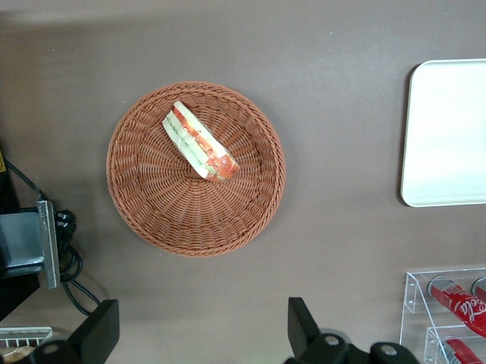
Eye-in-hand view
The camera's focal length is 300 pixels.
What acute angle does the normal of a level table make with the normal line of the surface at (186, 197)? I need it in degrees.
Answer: 1
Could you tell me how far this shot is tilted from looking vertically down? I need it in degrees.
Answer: 12
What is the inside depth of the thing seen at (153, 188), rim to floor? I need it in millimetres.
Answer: 43
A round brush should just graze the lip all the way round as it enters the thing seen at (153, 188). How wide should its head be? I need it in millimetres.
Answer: 272
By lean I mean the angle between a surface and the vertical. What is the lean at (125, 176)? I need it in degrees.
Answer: 28
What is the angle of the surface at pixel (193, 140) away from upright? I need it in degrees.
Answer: 48
